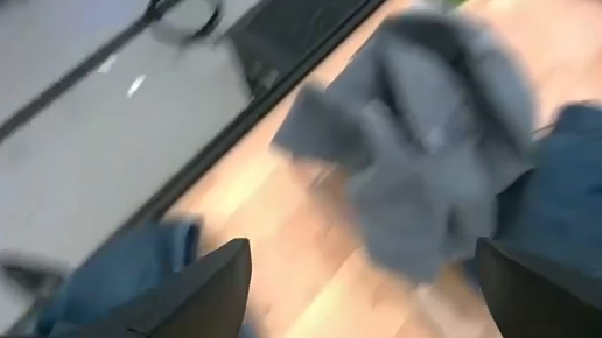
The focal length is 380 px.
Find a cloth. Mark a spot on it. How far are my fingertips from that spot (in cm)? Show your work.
Where the fingertips would meet: pixel (358, 249), depth ≈ 11.0 cm
Cloth: pixel (418, 121), depth ≈ 30.0 cm
Ahead = object depth − fingertip depth = 30.0 − 11.0 = 19.0 cm
Right of the fingertips ≈ 6.5 cm
Down from the fingertips ≈ -6.8 cm
Distance = √(ahead² + right² + down²) = √(19.0² + 6.5² + (-6.8)²) = 21.2 cm
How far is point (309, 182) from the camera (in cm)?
48.5
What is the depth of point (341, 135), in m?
0.320
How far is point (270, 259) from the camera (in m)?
0.449
